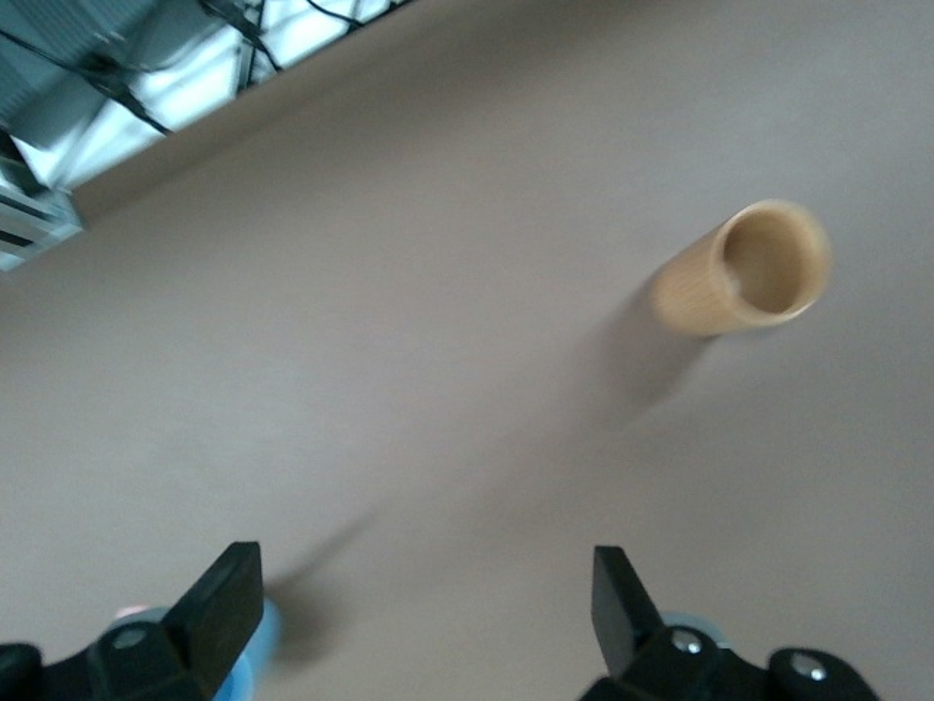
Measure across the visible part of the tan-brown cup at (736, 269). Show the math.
Real size: about 7.7 cm
Edge pixels: (711, 232), (775, 325)
Size in the image = sqrt((775 - 711)^2 + (325 - 232)^2) = 113 px
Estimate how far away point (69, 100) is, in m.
0.49
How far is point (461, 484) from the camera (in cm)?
49.8
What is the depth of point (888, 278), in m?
0.51
